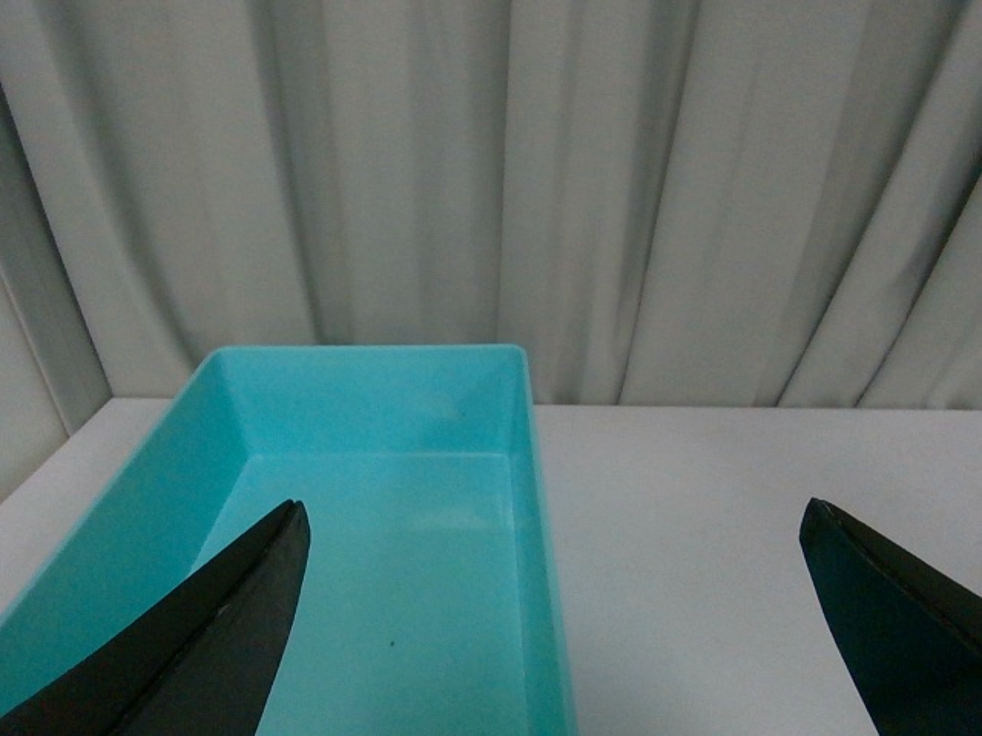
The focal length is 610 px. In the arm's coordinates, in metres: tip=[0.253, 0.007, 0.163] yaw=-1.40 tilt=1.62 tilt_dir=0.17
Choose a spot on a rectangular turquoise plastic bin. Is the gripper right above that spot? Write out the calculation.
Rectangular turquoise plastic bin: at (427, 632)
Going straight down, the gripper lands: below the picture
Error right in the picture ≈ -0.043 m
Error up in the picture ≈ 0.182 m
Picture right, in the arm's axes = (cos(yaw), sin(yaw)) = (cos(-1.40), sin(-1.40)) = (0.170, -0.985)
Picture up, in the arm's axes = (-sin(yaw), cos(yaw)) = (0.985, 0.170)
Move = error right × picture right + error up × picture up = -0.043 × (0.170, -0.985) + 0.182 × (0.985, 0.170) = (0.172, 0.073) m
New position = tip + move = (0.253, 0.007) + (0.172, 0.073) = (0.425, 0.080) m
Length of the move = √(0.172² + 0.073²) = 0.187 m
Lined up (within 0.02 m)? 0.187 ≥ 0.02, so no
